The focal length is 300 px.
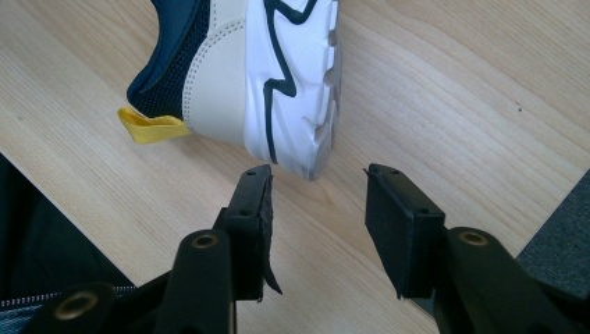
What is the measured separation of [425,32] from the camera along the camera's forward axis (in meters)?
0.192

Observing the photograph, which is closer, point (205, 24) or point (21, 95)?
point (205, 24)

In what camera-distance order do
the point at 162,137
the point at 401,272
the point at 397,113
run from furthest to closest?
the point at 397,113 > the point at 162,137 > the point at 401,272

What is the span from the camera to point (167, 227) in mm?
191

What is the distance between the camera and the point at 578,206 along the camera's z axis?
177 mm

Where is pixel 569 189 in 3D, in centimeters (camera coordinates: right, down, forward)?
(16.3, 1.4, 17.8)

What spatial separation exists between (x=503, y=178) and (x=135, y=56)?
0.248 meters

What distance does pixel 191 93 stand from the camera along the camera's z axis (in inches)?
5.34

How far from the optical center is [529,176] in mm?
180

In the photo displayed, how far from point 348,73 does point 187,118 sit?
0.344ft

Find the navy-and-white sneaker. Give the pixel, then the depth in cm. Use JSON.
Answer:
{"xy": [258, 77], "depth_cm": 12.1}

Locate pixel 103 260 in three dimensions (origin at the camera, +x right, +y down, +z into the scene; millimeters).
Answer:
(-138, 68, 217)

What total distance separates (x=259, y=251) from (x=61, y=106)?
0.673ft

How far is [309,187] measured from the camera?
18.8 centimetres

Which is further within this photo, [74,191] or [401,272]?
[74,191]

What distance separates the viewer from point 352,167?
18.7 cm

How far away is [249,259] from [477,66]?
0.190 meters

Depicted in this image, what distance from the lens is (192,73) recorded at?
0.132m
